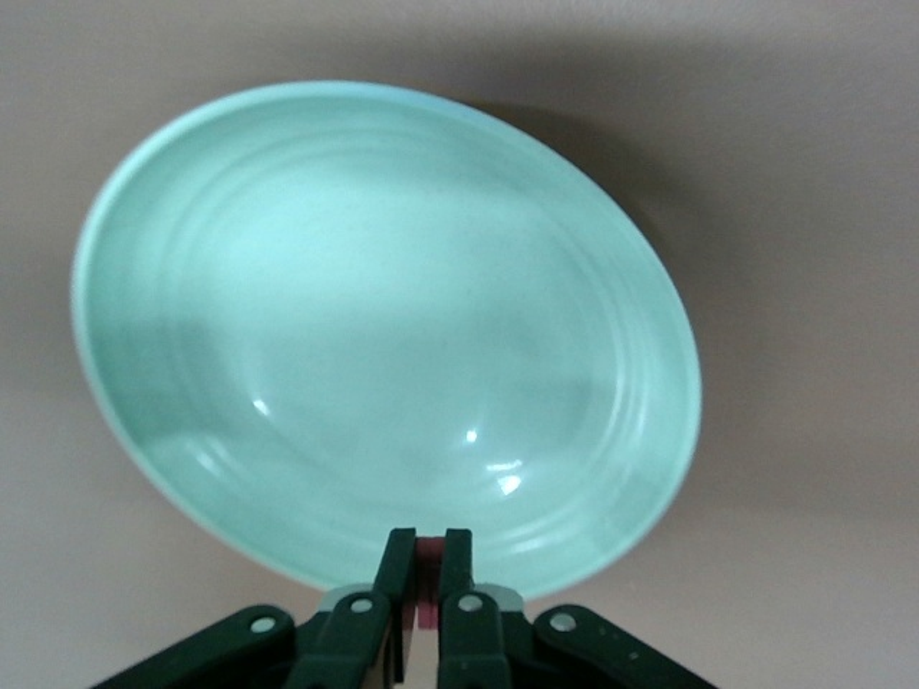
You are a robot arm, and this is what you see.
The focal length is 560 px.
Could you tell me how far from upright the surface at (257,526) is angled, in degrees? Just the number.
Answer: 41
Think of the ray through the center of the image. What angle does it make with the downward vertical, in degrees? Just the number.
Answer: 32
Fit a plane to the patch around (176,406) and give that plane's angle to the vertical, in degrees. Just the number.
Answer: 52
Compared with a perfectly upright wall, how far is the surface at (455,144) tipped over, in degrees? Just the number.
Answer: 43
